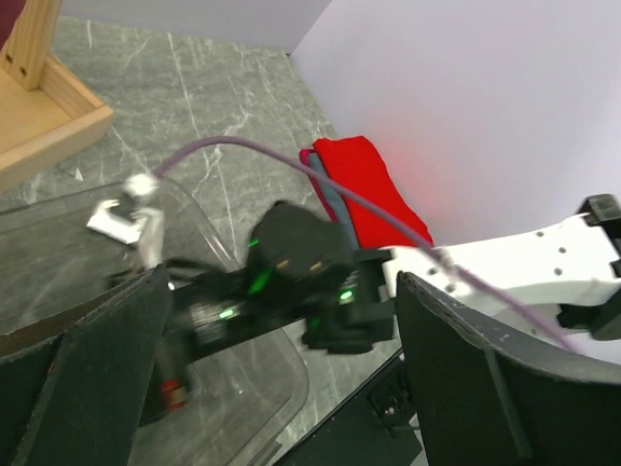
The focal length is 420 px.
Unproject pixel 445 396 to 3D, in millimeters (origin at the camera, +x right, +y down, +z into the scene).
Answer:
(31, 38, 99)

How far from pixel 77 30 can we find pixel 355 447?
2.417 feet

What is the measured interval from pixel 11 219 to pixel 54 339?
351 millimetres

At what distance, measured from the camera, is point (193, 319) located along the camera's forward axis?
0.296m

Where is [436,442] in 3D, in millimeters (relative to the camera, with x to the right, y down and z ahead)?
(31, 52, 106)

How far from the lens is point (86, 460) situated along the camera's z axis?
0.091m

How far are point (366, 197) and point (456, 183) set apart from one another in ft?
0.651

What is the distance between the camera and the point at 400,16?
0.868 m

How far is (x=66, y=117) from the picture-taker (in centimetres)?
53.7

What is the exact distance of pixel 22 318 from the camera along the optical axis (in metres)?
0.402

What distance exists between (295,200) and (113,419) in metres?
0.668

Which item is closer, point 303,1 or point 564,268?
point 564,268

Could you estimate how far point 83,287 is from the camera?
0.454m

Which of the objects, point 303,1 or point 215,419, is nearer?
point 215,419

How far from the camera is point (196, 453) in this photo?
445 mm

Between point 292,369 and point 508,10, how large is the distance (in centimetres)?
71.5

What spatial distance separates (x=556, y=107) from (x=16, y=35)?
815 mm

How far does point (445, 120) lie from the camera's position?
859mm

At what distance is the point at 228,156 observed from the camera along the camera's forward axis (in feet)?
2.312

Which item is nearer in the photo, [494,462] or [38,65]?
[494,462]

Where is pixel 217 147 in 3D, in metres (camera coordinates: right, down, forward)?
(-0.156, -0.143, 0.700)

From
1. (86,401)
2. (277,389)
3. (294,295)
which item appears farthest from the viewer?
(277,389)

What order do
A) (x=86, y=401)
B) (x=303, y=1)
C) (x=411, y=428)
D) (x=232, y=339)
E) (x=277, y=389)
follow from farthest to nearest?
(x=303, y=1), (x=411, y=428), (x=277, y=389), (x=232, y=339), (x=86, y=401)
